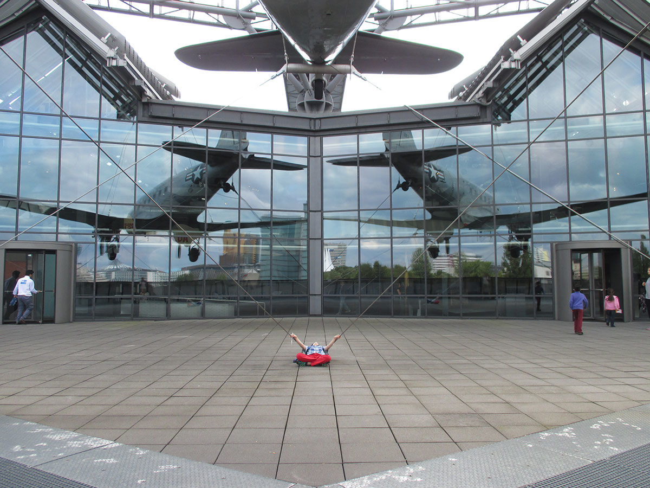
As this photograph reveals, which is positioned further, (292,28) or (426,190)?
(426,190)

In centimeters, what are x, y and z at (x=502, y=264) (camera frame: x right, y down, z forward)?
(717, 82, 1855)

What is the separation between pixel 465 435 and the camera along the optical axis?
495cm

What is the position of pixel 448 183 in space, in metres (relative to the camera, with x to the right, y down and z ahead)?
(5.19, -2.54, 19.41)

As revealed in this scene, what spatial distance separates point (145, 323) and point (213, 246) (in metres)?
4.06

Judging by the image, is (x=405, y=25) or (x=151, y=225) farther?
(x=405, y=25)

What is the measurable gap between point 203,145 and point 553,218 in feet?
48.0

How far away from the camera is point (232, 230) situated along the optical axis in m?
19.6

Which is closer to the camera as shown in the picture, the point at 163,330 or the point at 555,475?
the point at 555,475

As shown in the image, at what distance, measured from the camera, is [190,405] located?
6207 mm

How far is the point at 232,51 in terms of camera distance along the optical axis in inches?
530

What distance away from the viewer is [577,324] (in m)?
13.6

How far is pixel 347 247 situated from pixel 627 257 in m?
10.7

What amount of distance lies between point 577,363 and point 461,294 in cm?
979

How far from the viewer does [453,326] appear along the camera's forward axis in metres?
16.3

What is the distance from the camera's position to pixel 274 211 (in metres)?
20.2

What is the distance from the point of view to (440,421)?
5418 millimetres

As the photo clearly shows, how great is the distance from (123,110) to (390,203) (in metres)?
11.7

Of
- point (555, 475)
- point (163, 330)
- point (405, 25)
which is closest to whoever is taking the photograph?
point (555, 475)

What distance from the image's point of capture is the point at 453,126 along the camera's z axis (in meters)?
19.5

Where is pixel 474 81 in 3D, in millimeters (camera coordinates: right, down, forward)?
(6423, -6980, 19750)

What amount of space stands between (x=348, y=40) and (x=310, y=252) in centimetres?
979

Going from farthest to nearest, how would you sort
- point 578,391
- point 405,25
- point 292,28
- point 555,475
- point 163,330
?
point 405,25 → point 163,330 → point 292,28 → point 578,391 → point 555,475
